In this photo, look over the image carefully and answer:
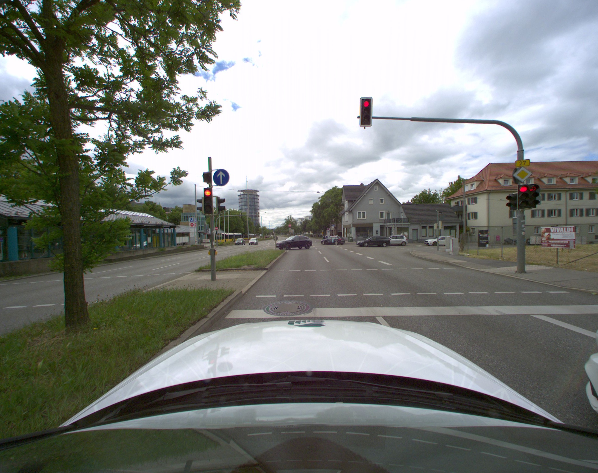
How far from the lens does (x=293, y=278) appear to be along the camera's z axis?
8140 millimetres

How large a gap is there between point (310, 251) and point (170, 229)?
18786mm

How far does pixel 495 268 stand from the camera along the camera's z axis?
30.8ft

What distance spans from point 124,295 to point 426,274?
9.53 meters

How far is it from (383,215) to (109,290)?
4313 cm

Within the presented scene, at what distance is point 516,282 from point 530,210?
46.9 metres

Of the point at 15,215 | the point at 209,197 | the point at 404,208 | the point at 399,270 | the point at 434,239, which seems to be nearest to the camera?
the point at 209,197

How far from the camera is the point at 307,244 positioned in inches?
1035

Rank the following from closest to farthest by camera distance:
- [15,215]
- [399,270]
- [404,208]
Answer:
1. [399,270]
2. [15,215]
3. [404,208]

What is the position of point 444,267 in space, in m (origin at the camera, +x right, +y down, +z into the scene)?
(6.46, 1.47, 10.22)

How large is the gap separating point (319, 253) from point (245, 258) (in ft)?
26.6

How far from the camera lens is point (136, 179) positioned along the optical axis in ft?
13.5

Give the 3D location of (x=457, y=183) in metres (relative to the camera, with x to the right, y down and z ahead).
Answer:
(36.93, -12.23, 53.54)

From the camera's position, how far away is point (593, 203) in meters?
39.6

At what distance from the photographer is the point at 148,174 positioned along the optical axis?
3725 millimetres

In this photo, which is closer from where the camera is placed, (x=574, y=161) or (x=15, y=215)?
(x=15, y=215)

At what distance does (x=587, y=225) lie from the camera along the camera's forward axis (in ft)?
130

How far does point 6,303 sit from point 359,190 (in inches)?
1878

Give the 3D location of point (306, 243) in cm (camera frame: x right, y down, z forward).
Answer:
(40, 93, 2592)

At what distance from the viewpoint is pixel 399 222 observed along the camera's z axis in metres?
39.3

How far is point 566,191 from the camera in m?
39.4

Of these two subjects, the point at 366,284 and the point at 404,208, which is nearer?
the point at 366,284

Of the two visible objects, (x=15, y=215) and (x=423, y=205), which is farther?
(x=423, y=205)
